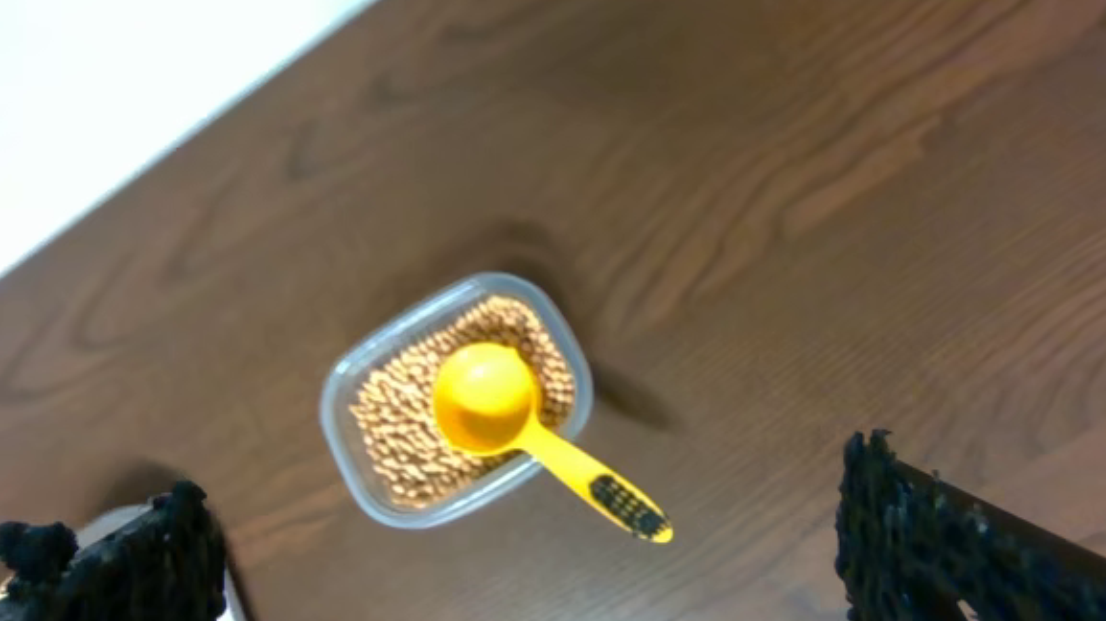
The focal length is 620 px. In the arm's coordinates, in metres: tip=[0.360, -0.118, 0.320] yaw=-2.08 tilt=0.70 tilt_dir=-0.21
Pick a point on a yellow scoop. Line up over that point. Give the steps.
Yellow scoop: at (485, 388)
Going straight down, the gripper lands at: (622, 479)
Gap right in the image ~ -0.081 m
Gap up in the image ~ 0.051 m
Image right, in the arm's axes = (cos(yaw), sin(yaw)) = (cos(-2.08), sin(-2.08)) = (-0.487, -0.873)
Image up, in the arm's axes = (-sin(yaw), cos(yaw)) = (0.873, -0.487)
Move = gap right * image right + gap up * image up = -0.081 * (-0.487, -0.873) + 0.051 * (0.873, -0.487) = (0.084, 0.046) m
Goal = tip + move = (0.360, -0.118) + (0.084, 0.046) = (0.444, -0.072) m
Distance to move = sqrt(0.084**2 + 0.046**2) = 0.096 m
Lined up to begin with (within 0.02 m)? 0.096 >= 0.02, so no
